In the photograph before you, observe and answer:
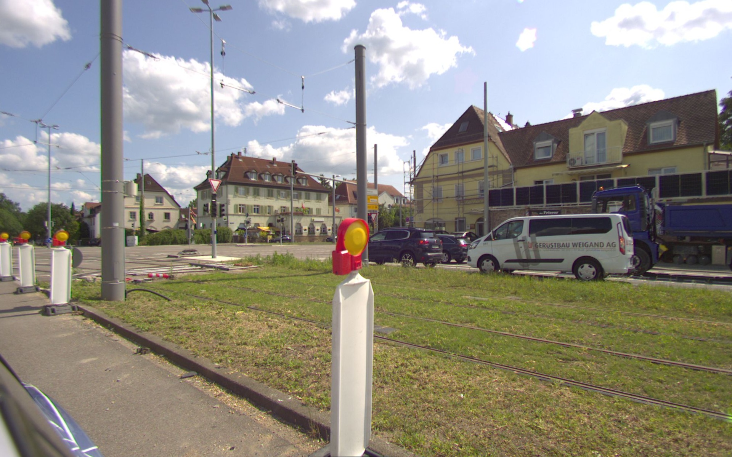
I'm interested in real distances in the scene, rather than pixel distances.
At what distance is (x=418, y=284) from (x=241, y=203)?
5971 cm

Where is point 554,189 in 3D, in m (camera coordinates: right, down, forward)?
(11.64, -2.18, 22.79)

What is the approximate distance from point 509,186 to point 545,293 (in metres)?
22.7

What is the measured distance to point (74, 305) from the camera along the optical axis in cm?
727

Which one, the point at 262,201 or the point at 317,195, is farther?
the point at 317,195

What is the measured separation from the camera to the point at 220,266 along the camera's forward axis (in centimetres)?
1720

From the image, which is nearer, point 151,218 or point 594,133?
point 594,133

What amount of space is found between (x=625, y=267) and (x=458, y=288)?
473 centimetres

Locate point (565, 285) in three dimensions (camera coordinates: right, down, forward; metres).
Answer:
(5.19, 1.44, 9.62)

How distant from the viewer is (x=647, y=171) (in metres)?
23.9

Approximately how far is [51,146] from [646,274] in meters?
24.2

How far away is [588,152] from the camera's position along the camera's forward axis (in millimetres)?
25285

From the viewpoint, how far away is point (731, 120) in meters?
31.7

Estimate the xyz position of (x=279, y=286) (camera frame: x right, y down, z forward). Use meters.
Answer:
(-2.31, 1.65, 10.89)

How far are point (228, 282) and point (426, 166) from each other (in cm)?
2703

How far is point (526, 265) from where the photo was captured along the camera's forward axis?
1202 centimetres

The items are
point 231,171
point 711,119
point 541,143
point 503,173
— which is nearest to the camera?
point 711,119

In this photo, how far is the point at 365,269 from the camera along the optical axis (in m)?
13.7

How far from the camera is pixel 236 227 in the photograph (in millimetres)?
65386

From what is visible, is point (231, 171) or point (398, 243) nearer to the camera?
point (398, 243)

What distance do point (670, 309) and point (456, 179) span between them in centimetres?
2680

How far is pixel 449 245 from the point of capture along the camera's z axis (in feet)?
62.6

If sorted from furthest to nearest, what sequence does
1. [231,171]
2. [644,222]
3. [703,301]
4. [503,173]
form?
1. [231,171]
2. [503,173]
3. [644,222]
4. [703,301]
